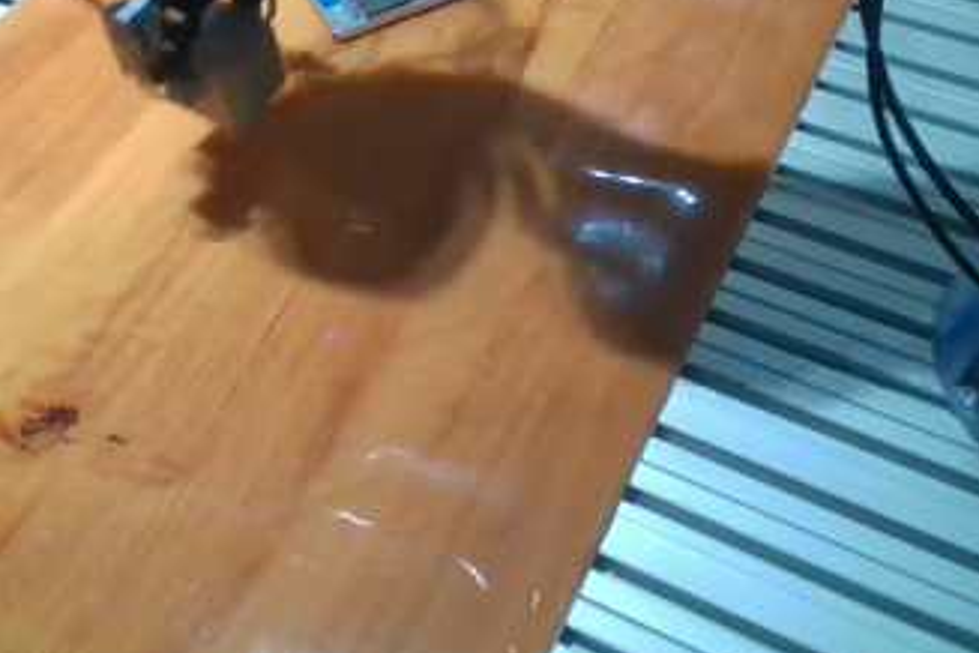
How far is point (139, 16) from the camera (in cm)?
84.6
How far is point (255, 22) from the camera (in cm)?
95.7
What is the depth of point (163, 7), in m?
0.855
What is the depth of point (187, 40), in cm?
87.9
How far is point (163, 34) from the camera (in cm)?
88.6
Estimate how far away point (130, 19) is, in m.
0.840
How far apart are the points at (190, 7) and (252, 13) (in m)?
0.085
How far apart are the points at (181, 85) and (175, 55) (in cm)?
3.3
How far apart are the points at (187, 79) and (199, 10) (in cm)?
5.5
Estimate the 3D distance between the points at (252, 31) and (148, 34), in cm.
12.7
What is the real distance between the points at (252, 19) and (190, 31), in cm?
8.5
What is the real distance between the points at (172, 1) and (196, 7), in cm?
1.7
